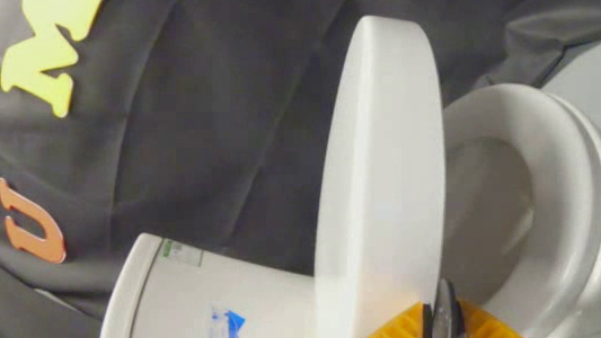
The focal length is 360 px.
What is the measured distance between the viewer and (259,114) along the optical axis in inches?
35.56

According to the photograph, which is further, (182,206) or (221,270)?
(182,206)

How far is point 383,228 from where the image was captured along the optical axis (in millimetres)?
127

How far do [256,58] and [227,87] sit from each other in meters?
0.107

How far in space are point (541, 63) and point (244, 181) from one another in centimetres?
83.7

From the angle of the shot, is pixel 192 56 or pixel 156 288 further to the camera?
pixel 192 56

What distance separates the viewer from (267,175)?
3.258 ft

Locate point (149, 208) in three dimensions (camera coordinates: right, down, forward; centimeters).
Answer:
(-46.6, 13.0, 100.9)

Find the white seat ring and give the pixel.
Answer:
[574,202]

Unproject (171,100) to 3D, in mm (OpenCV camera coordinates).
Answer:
(-341, -186, 869)

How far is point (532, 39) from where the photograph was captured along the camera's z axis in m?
0.647

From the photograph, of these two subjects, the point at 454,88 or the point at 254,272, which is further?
the point at 454,88

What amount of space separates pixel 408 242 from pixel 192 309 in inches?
17.12

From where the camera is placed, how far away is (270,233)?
3.549ft

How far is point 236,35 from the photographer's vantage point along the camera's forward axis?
31.37 inches

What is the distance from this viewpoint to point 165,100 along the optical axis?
86.8 cm

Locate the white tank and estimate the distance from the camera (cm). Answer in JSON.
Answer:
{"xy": [203, 332], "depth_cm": 42.9}

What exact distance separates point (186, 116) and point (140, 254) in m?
0.463

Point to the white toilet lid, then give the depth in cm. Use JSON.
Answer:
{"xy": [378, 179], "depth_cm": 13.0}

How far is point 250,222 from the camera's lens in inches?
41.71
